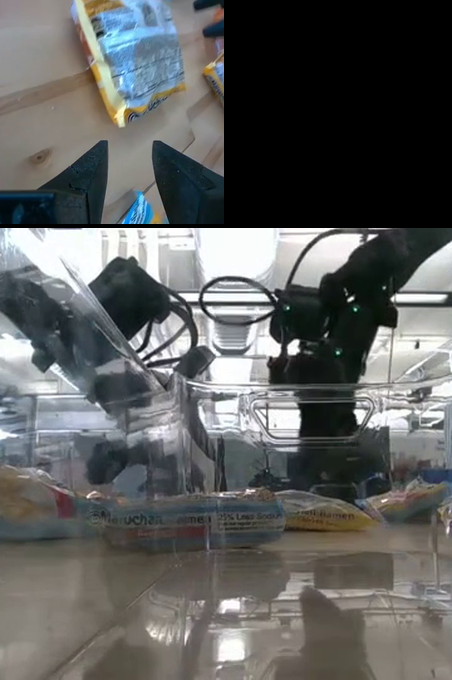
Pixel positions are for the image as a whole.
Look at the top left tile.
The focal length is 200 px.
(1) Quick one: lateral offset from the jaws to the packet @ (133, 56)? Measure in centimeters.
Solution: Right: 0.6 centimetres
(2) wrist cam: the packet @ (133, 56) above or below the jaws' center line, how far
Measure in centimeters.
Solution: Up: 4.3 centimetres
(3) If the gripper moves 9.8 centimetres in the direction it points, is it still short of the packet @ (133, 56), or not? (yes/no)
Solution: No
